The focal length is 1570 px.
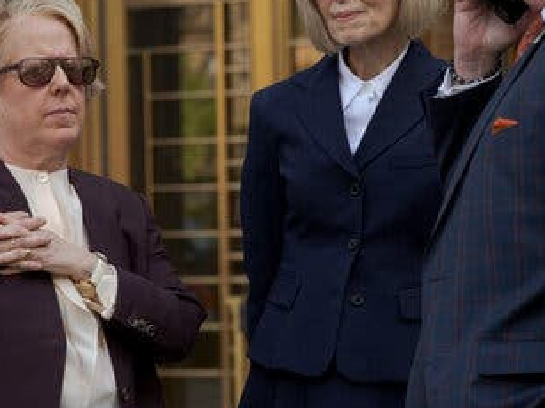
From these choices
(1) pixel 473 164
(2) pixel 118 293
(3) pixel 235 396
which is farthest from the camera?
(3) pixel 235 396

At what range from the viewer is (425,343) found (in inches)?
109

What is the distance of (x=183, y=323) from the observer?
3.53 m

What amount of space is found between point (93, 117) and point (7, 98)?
4.97 metres

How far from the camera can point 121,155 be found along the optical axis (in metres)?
8.36

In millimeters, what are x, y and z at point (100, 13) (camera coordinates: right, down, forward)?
(-927, -1027, 8428)

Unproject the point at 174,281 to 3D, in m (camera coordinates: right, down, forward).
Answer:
(-0.23, 0.18, 3.65)

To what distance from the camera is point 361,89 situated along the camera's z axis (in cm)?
370

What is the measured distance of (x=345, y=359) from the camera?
3.48m

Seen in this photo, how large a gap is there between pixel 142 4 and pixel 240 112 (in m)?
0.79

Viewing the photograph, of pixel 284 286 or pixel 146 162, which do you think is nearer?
pixel 284 286

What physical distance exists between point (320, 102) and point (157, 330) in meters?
0.68

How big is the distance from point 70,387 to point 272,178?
75 centimetres

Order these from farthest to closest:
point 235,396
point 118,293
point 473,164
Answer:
point 235,396 → point 118,293 → point 473,164

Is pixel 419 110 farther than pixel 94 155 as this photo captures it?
No

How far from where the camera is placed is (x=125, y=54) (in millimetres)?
8374

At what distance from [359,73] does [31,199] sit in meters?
0.85

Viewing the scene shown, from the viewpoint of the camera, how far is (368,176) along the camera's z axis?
3.54 meters

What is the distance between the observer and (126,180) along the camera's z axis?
8361mm

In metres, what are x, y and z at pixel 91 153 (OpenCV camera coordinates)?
(-0.97, -0.27, 8.43)

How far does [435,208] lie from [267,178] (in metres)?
0.47

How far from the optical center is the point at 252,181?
3774mm

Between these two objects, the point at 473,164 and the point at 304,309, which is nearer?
the point at 473,164
